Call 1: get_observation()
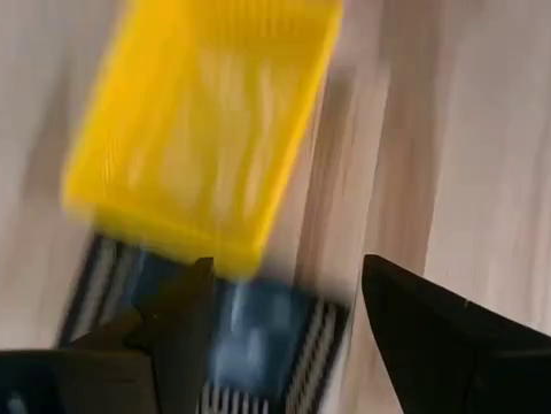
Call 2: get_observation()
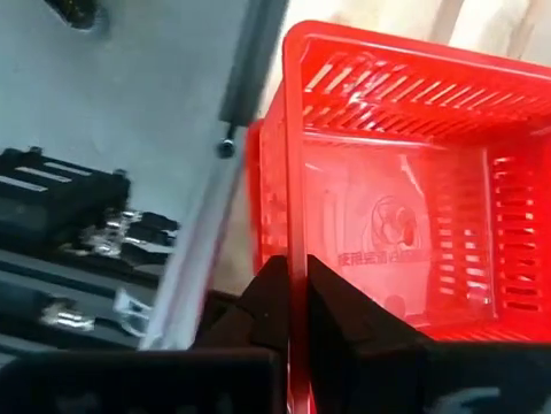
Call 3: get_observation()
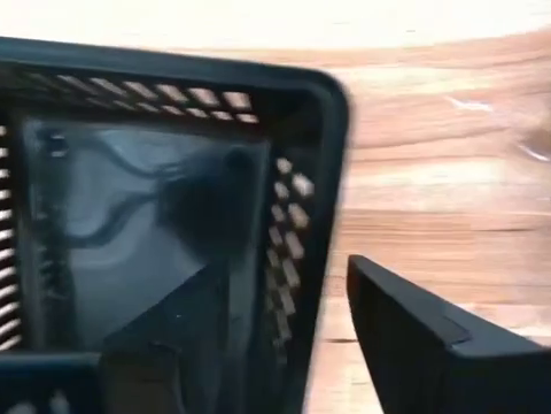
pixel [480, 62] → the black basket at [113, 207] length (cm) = 13.2
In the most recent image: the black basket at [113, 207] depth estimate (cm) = 13.6
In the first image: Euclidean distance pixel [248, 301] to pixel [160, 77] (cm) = 17.2
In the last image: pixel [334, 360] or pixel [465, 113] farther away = pixel [334, 360]
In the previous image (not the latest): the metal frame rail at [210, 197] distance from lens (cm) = 22.3
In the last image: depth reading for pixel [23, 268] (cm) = 14.0
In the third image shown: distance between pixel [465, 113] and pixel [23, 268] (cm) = 16.9
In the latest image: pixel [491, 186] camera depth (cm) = 12.6
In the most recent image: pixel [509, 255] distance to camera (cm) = 13.2
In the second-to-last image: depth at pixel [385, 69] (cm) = 12.7
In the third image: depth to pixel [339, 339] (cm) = 14.3
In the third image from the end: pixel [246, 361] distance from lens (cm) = 25.7
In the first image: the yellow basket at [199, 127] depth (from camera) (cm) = 26.4
